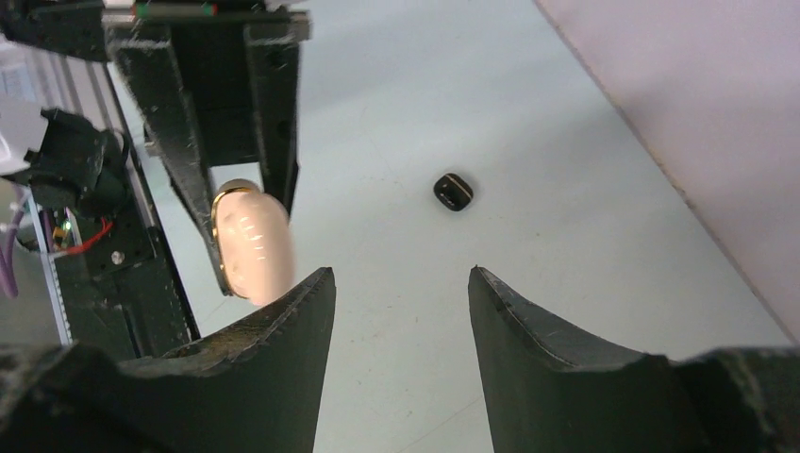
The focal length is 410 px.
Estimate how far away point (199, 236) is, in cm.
52.2
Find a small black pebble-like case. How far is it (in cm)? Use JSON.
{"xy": [451, 189], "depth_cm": 56.6}
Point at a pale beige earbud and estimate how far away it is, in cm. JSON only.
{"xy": [251, 219], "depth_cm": 16.9}
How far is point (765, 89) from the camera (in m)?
0.49
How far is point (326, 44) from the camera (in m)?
0.65
